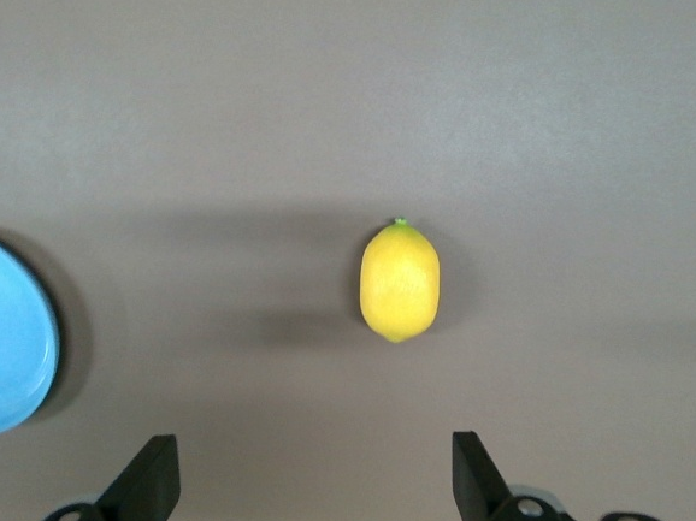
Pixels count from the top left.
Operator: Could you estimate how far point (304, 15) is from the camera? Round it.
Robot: About 35 centimeters
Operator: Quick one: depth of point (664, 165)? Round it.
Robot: About 34 centimeters
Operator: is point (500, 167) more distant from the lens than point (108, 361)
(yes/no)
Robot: No
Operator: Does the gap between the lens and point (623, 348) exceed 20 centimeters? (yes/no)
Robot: Yes
